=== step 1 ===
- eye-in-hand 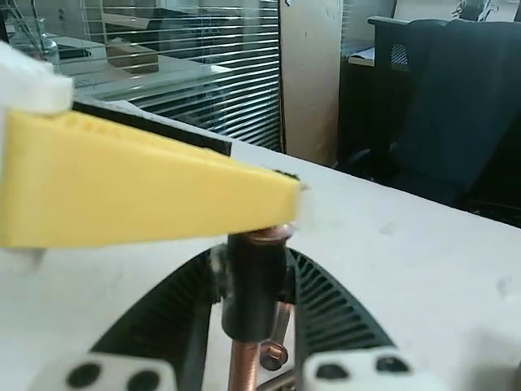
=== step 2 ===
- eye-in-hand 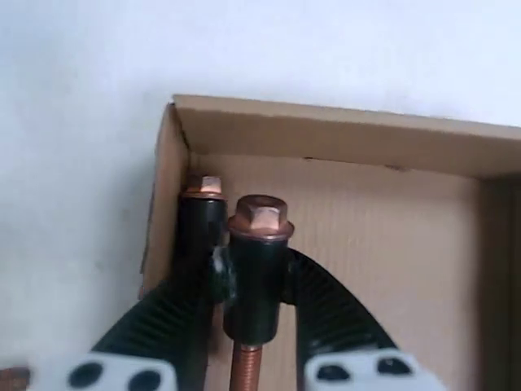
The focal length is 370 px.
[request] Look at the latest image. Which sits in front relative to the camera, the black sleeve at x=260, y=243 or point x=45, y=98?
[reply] black sleeve at x=260, y=243
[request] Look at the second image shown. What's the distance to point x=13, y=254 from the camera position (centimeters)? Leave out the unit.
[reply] 15.2
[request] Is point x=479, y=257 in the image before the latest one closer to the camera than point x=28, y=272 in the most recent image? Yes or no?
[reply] no
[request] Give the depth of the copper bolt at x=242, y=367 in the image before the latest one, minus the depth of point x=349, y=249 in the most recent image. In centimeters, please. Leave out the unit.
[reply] -3.6
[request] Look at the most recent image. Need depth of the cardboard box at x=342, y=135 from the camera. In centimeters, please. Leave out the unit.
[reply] 12.6
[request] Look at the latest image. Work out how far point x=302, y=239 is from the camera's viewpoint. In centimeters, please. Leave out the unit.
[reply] 16.1
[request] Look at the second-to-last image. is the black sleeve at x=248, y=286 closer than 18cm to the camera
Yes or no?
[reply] yes
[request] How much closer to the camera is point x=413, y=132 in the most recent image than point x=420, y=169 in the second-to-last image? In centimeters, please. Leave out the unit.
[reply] 52.6
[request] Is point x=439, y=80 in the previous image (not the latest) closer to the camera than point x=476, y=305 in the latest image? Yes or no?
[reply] no
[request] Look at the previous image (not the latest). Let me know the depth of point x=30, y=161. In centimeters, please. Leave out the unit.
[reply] 6.7
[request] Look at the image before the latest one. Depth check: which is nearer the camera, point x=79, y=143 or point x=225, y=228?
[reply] point x=79, y=143
